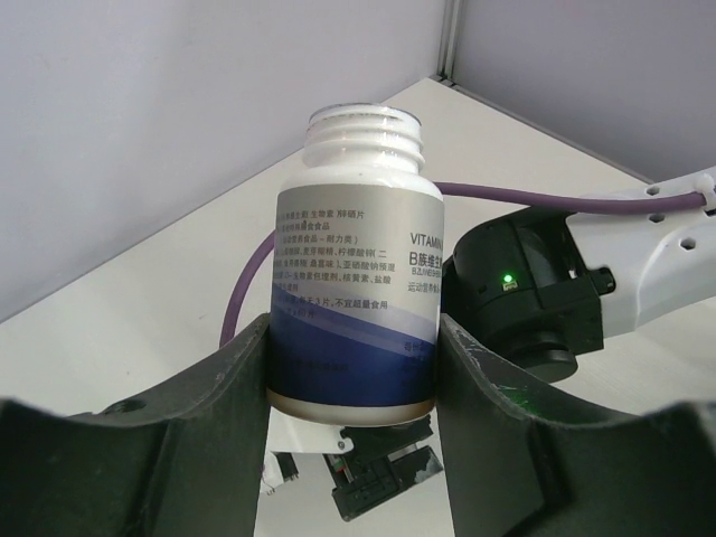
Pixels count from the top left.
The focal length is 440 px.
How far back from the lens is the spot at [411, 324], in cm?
It's roughly 11.4 centimetres from the lens.
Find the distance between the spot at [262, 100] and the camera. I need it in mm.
Maybe 648 millimetres.
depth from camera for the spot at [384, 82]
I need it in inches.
32.4 inches from the camera.
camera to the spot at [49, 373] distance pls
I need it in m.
Close to 0.515 metres.
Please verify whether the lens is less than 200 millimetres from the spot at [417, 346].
yes
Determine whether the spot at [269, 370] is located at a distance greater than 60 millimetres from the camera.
yes
